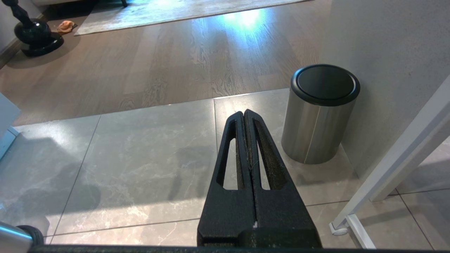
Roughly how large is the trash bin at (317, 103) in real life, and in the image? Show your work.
Actual size ~ 35.6 cm
Edge pixels: (297, 161), (332, 65)
Size in pixels = sqrt((332 - 297)**2 + (161 - 65)**2) = 102 px
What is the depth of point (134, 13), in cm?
192.2
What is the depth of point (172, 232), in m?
0.733
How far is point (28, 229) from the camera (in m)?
0.769
